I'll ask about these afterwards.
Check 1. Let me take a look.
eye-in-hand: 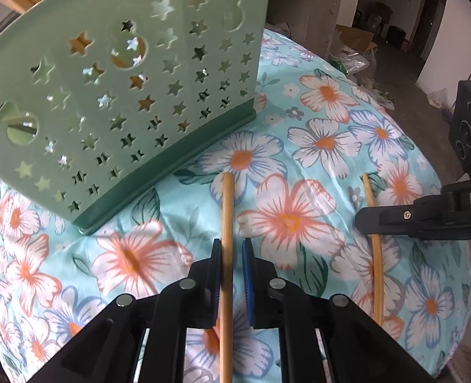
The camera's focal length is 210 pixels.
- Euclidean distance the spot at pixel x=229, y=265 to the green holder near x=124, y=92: 10.8 cm
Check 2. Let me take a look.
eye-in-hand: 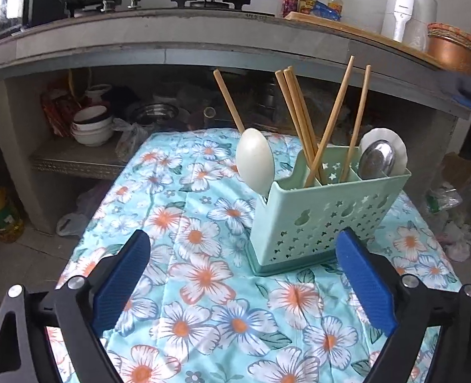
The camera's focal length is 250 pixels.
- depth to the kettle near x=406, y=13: 54.0 cm
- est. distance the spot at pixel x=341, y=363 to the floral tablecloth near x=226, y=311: 14.0 cm
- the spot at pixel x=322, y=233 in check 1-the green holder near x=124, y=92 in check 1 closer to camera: the green holder near x=124, y=92 in check 1
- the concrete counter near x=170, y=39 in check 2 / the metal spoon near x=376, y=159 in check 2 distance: 41.7 cm
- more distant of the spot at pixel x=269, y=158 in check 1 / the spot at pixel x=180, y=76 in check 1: the spot at pixel x=269, y=158 in check 1
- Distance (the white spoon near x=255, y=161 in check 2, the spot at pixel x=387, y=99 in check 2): 87.4 cm
